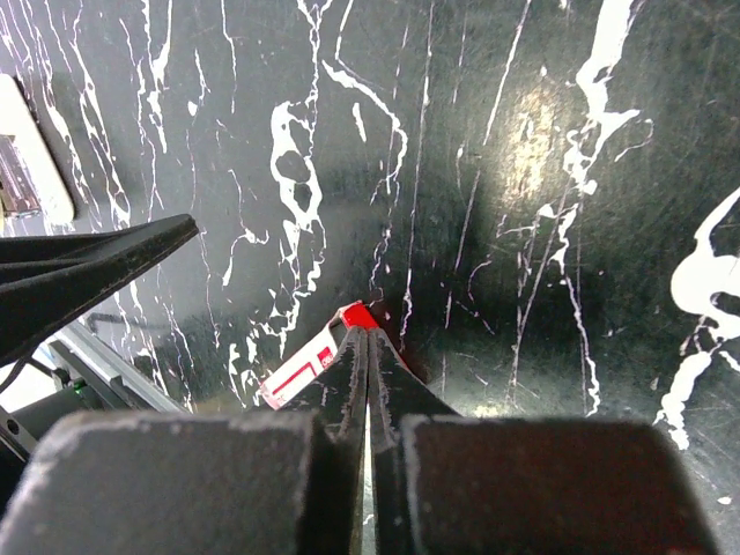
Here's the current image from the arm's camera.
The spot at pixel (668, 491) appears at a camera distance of 3 cm.
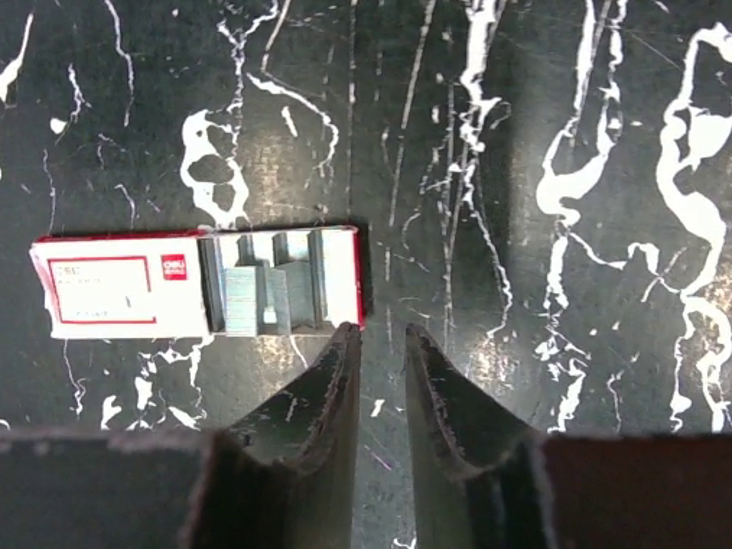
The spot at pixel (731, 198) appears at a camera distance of 18 cm.
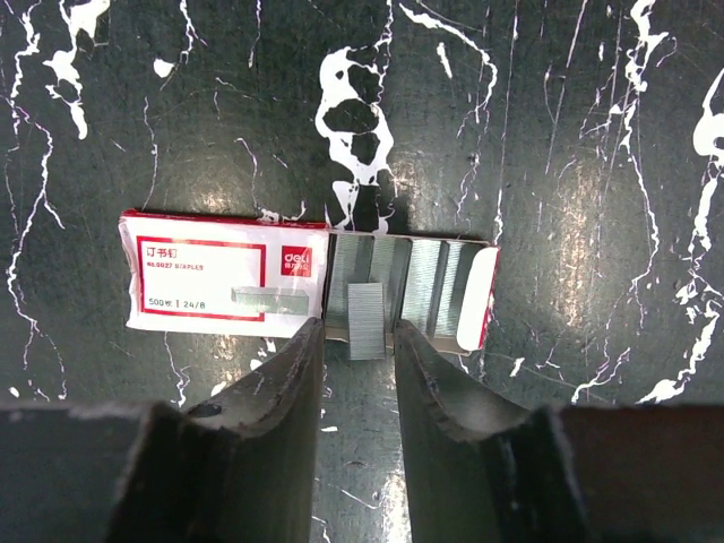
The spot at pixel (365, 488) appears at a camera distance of 18 cm.
